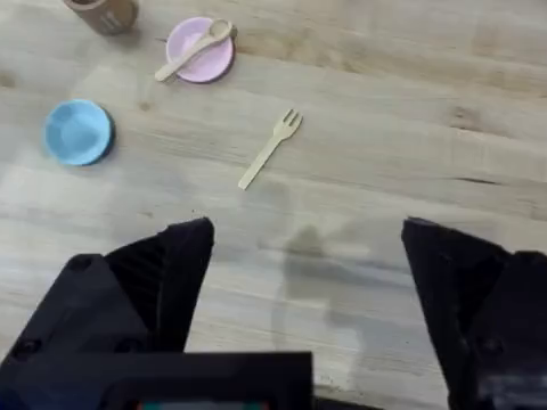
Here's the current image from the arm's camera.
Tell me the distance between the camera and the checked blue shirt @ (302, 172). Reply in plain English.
I can't find the checked blue shirt in this picture.
Point to a spoon, then give the depth in cm.
(196, 51), 50.4 centimetres
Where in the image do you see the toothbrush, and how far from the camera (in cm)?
I can't find the toothbrush in this picture.
